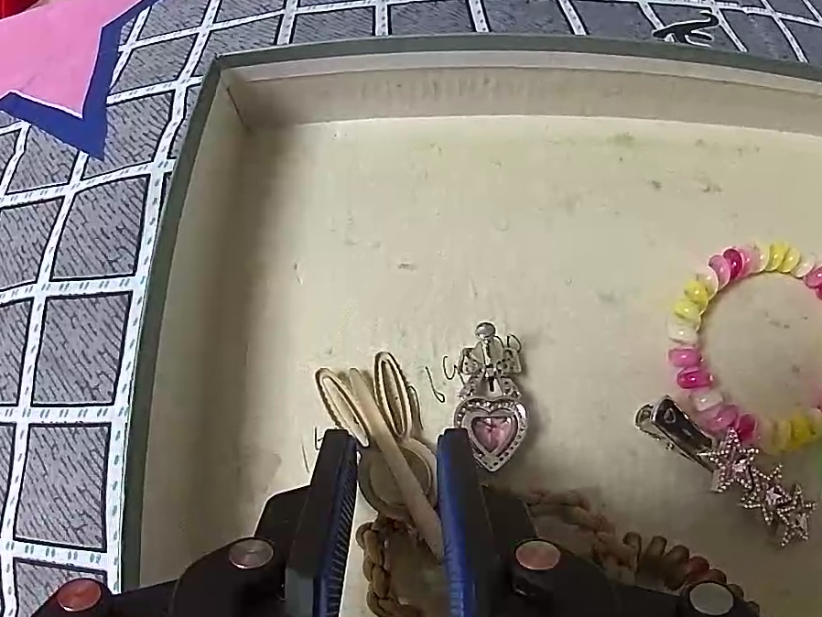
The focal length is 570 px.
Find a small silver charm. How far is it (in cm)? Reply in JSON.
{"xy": [491, 409], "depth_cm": 13.3}
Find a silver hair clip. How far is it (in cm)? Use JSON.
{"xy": [740, 467], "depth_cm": 12.1}
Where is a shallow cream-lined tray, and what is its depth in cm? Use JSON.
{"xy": [373, 202], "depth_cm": 16.7}
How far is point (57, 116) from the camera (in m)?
0.20
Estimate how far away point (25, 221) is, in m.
0.18
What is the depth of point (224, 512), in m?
0.13
